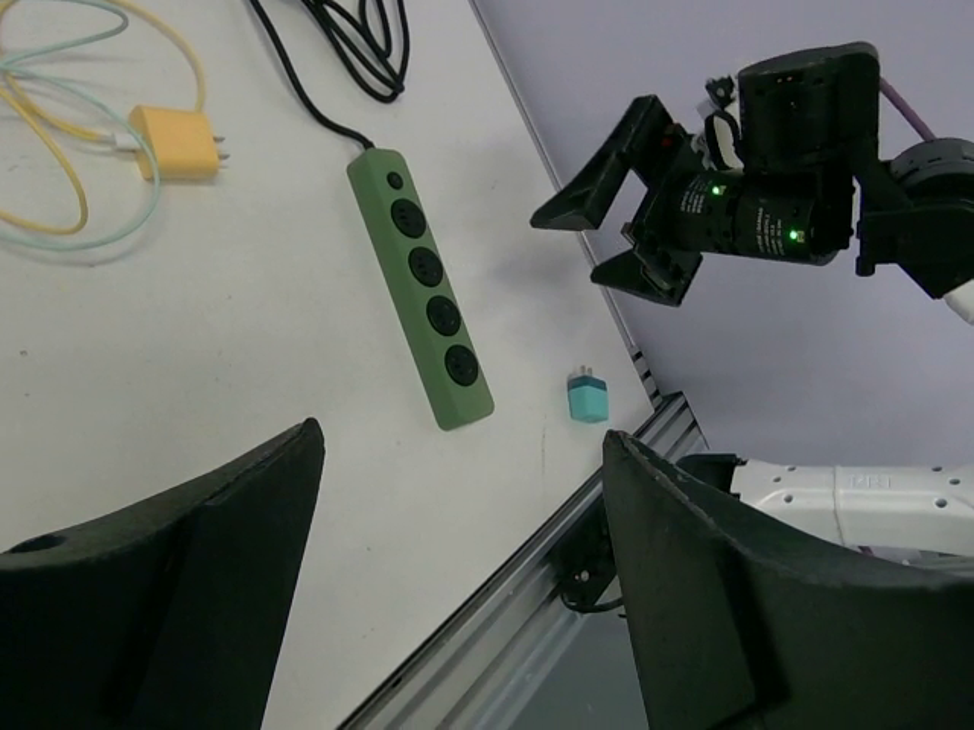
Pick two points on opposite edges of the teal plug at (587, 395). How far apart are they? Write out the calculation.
Actual size ≈ 4.2 cm
Opposite edges: (568, 395), (606, 395)
Size in pixels = 606 − 568 = 38 px
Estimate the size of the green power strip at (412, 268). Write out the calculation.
Actual size ≈ 24.7 cm
Opposite edges: (370, 149), (468, 422)
Size in pixels = √((468 − 370)² + (422 − 149)²) = 290 px
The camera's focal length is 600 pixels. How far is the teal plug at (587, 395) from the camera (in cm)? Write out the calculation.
Depth = focal length × actual size / size in pixels = 600 × 4.2 / 38 = 66.3 cm
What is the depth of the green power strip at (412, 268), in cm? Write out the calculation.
Depth = focal length × actual size / size in pixels = 600 × 24.7 / 290 = 51.1 cm
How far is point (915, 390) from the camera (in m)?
0.675
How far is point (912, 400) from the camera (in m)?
0.681
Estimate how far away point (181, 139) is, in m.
0.389
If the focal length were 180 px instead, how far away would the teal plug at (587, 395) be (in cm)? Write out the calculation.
Depth = focal length × actual size / size in pixels = 180 × 4.2 / 38 = 19.9 cm
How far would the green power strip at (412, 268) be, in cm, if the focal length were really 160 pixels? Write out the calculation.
Depth = focal length × actual size / size in pixels = 160 × 24.7 / 290 = 13.6 cm
